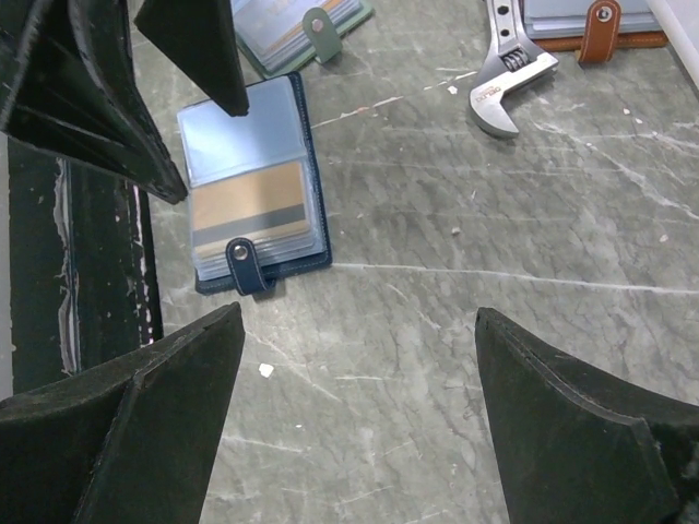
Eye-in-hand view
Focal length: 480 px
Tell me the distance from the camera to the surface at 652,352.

About 274 mm.

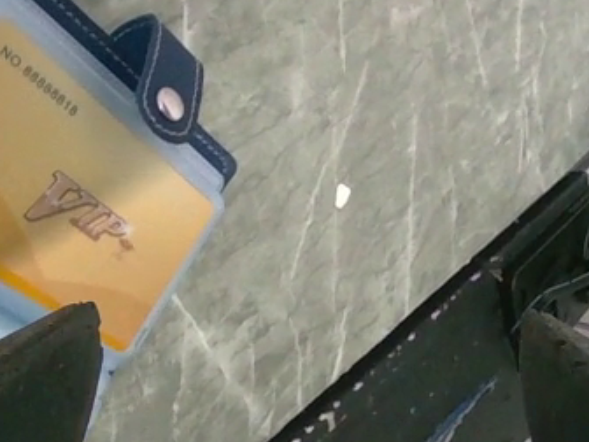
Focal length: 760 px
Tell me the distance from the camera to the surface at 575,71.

About 450 mm.

